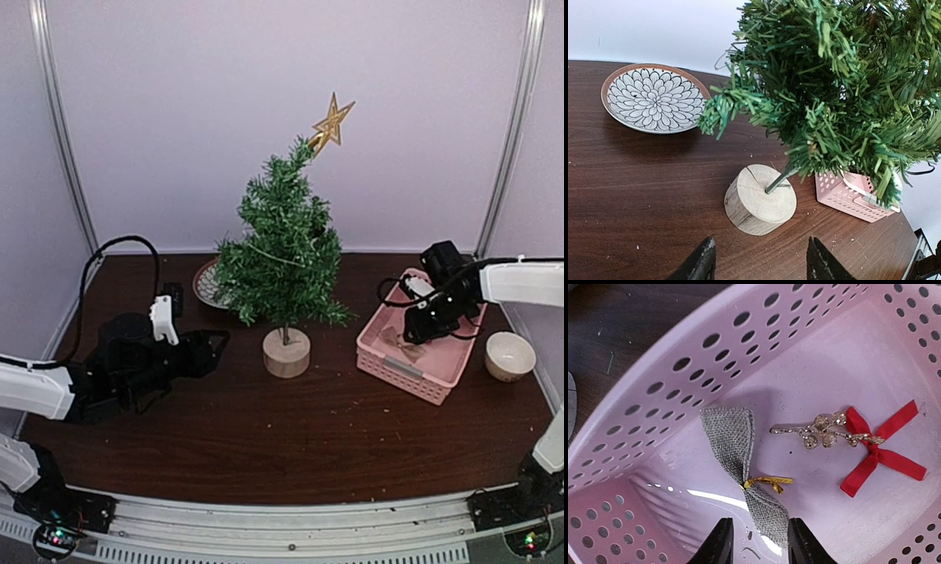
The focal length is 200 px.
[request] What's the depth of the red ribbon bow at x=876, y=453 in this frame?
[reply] around 5.0 inches
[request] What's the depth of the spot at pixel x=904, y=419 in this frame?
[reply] around 5.0 inches
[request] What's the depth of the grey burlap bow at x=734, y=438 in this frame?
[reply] around 4.6 inches
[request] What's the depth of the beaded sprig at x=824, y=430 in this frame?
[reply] around 5.1 inches
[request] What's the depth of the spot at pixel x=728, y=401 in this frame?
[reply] around 5.5 inches
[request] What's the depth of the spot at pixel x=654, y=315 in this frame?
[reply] around 5.8 inches
